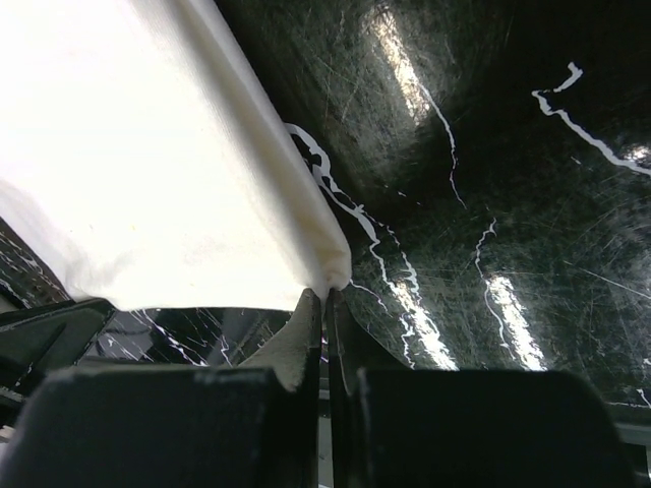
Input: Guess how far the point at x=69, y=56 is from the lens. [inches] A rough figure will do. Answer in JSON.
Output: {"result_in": 6}
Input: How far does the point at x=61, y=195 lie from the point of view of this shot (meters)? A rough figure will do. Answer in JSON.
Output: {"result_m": 0.21}
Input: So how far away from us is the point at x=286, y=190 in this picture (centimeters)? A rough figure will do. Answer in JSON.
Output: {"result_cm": 14}
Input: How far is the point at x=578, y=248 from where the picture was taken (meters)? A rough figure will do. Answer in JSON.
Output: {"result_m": 0.11}
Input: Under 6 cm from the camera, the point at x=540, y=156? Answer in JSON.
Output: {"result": false}
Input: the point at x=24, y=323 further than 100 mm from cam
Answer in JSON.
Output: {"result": true}
